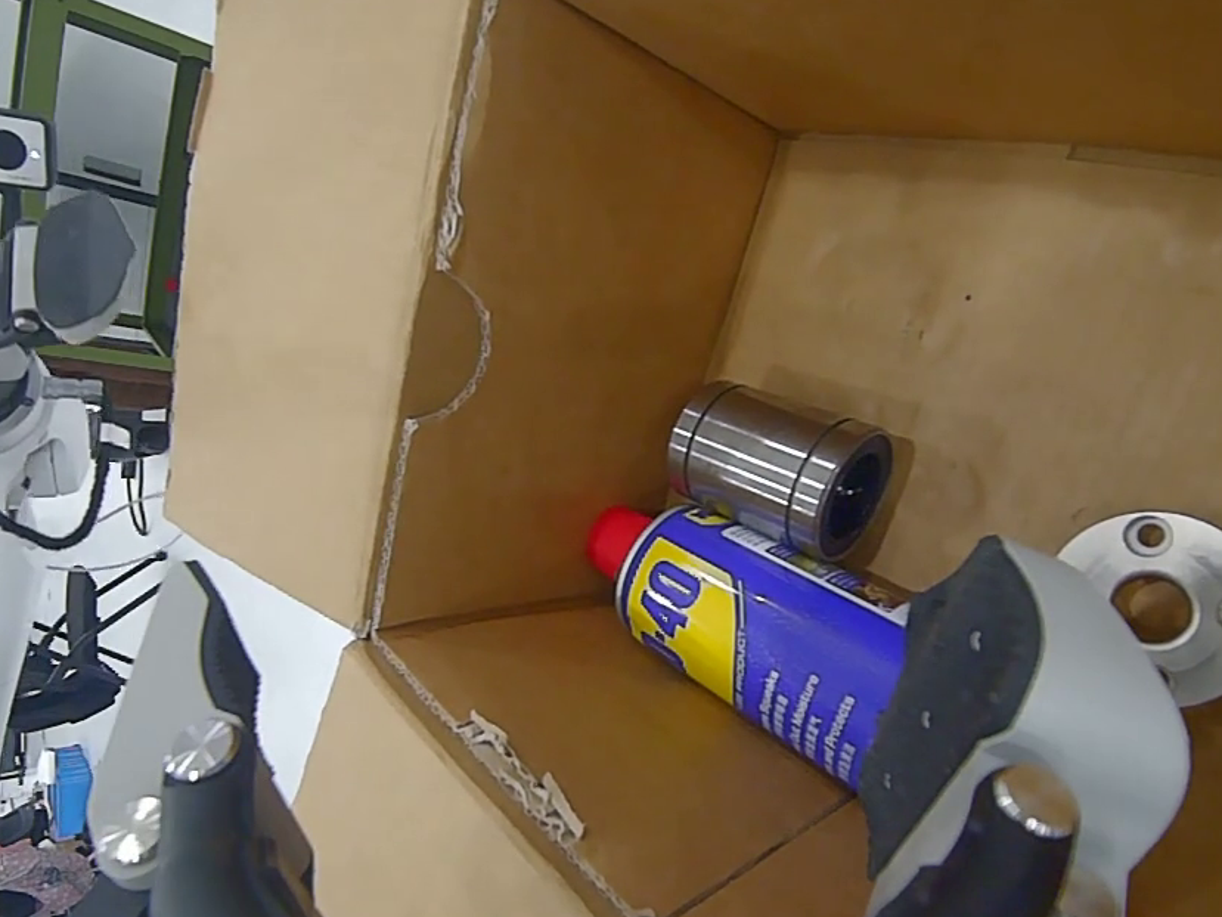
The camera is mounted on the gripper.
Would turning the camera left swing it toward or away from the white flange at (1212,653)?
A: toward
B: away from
B
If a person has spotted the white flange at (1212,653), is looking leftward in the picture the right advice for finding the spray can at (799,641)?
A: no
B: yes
B
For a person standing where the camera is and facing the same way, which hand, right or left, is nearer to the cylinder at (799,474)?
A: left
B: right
B
